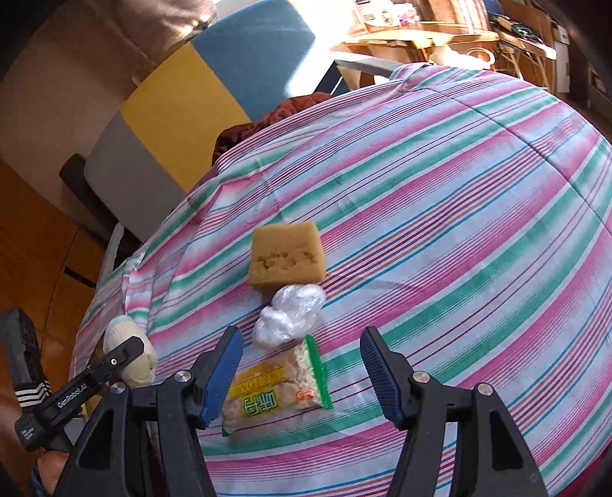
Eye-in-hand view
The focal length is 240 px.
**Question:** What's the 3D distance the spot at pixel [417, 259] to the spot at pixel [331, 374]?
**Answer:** About 11.6 cm.

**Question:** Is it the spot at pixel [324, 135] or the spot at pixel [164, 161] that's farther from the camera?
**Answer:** Probably the spot at pixel [164, 161].

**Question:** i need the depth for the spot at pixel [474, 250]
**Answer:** The spot at pixel [474, 250] sits about 15.6 cm away.

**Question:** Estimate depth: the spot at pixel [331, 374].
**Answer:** I'd say 16.9 cm.

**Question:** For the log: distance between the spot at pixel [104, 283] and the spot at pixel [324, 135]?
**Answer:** I get 64.5 cm.

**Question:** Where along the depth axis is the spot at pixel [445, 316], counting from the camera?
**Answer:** 14.8 cm or so.

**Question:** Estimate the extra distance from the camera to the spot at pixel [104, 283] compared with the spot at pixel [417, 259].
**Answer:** 29.8 cm farther.

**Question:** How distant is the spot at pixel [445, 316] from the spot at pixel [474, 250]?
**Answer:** Somewhere around 6.3 cm.

